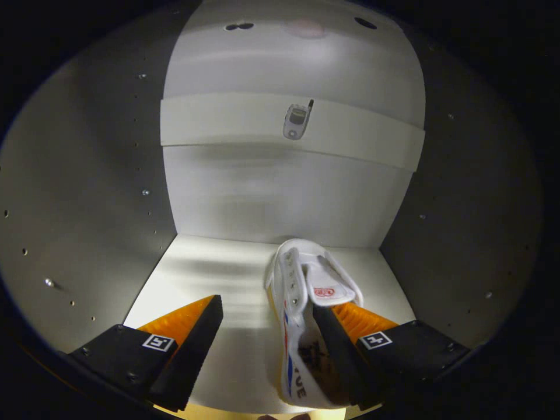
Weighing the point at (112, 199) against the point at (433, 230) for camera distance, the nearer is the point at (112, 199).
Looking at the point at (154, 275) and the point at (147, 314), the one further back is the point at (154, 275).
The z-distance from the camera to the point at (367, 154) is 8.2 in.
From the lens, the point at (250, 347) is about 5.3 in away.
